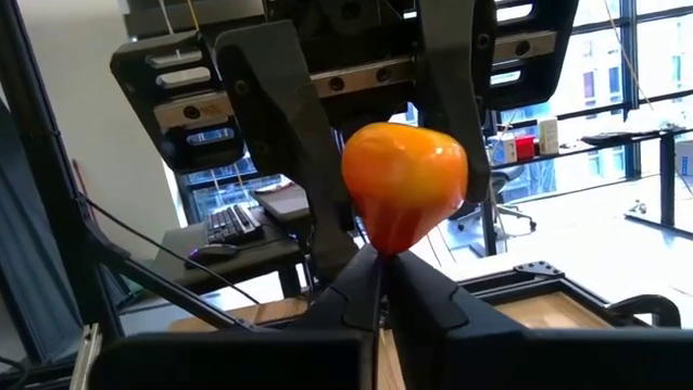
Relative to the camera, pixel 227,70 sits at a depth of 12.5 cm.
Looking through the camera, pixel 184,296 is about 53.4 cm away.
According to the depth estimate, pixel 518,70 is 16.7 cm from the camera.
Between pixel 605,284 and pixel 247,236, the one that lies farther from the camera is pixel 247,236.
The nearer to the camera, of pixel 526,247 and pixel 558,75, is pixel 558,75.
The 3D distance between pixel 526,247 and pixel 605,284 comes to 255.9 cm.
